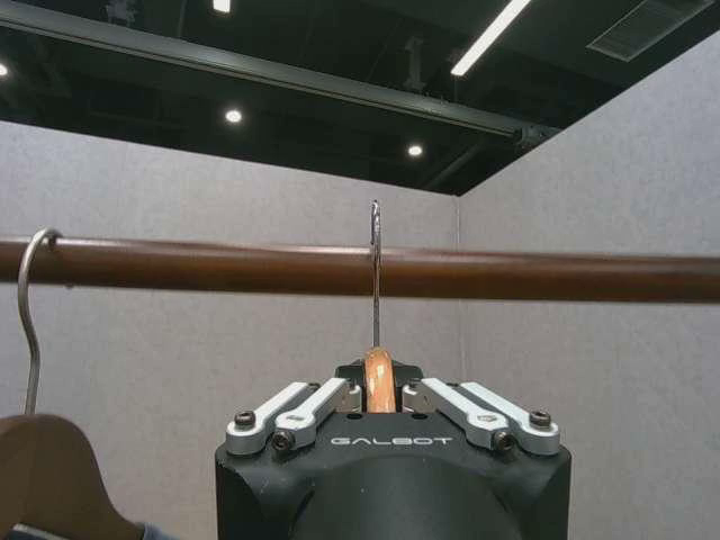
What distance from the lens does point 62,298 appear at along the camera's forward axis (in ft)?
5.189

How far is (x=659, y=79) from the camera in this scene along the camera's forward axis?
1.196 meters

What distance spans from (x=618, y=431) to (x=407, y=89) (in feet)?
12.121

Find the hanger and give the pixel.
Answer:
(380, 380)

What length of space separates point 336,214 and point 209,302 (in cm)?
69.3

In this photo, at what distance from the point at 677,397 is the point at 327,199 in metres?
1.479

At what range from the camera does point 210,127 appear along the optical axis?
13.221ft

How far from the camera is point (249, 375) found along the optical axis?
172.2cm

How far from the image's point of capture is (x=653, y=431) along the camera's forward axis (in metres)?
1.121

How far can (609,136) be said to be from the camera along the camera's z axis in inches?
53.55

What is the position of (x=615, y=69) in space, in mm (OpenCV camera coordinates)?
(2148, -1682, 3592)

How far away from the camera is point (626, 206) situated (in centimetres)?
127.0

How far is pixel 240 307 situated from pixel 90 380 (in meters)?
0.580

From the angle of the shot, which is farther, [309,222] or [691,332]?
[309,222]

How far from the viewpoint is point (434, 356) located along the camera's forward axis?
1.988 meters

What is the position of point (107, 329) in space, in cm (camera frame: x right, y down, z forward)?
(-90.8, 20.5, 160.6)

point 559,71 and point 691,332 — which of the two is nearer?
point 691,332

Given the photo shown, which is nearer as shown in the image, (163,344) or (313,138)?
(163,344)
